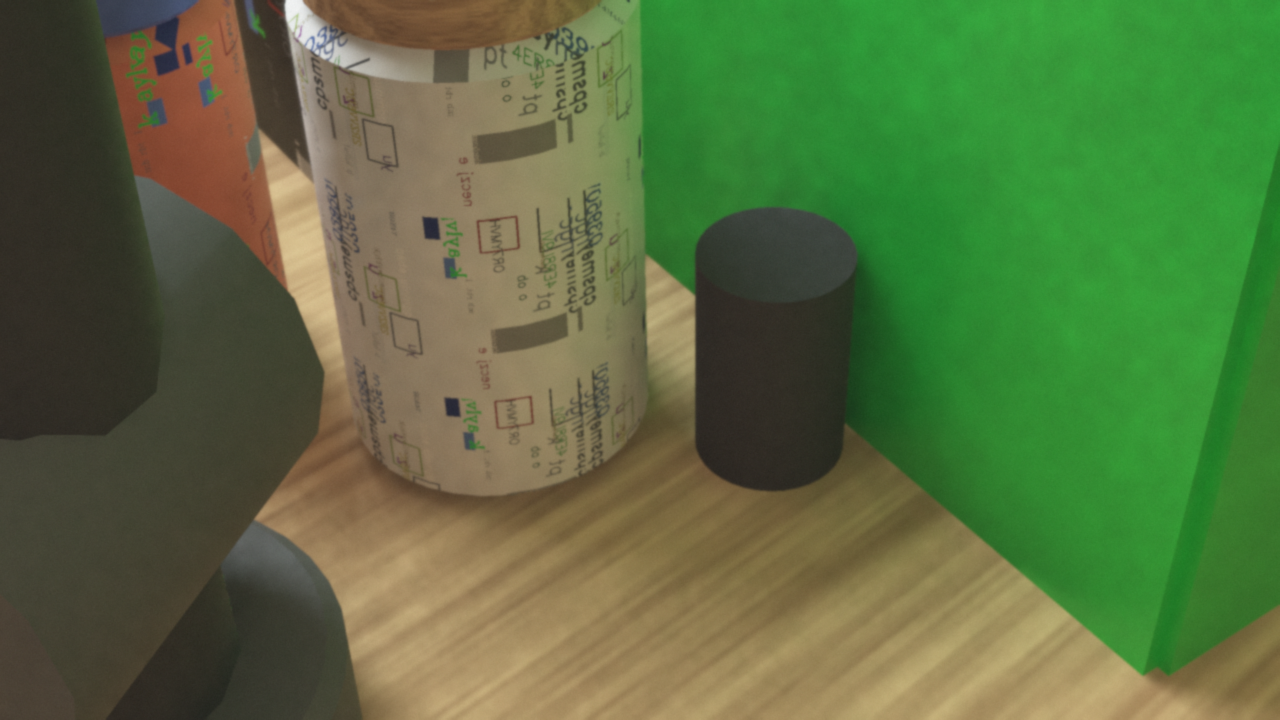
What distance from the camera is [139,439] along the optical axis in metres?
0.31

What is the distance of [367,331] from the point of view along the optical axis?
16.85 inches

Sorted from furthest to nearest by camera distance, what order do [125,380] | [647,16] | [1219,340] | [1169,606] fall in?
[647,16] > [1169,606] > [1219,340] > [125,380]

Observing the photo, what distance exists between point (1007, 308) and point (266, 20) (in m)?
0.27

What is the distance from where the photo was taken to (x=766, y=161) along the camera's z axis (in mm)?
460

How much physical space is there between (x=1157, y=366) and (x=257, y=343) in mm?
185

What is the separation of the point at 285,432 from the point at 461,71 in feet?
0.29

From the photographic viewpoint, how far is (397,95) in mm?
374

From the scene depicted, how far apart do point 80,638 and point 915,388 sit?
227 millimetres

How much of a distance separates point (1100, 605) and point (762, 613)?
0.265 feet

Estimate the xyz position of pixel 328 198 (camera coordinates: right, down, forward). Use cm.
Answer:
(-7.4, -3.9, 41.1)

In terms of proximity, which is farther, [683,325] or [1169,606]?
[683,325]

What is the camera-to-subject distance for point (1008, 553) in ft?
1.42

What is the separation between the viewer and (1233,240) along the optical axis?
0.33m

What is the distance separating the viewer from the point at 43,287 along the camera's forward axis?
277 millimetres

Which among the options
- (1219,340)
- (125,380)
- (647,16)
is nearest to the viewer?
(125,380)

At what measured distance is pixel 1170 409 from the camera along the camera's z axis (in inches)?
14.30

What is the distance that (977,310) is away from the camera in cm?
40.7

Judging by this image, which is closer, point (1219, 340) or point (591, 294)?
point (1219, 340)

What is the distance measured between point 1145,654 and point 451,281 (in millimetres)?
184

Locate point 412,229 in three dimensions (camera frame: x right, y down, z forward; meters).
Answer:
(-0.052, -0.030, 0.397)

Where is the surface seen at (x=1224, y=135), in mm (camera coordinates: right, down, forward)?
(109, -42, 322)

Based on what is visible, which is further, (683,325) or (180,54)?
(683,325)
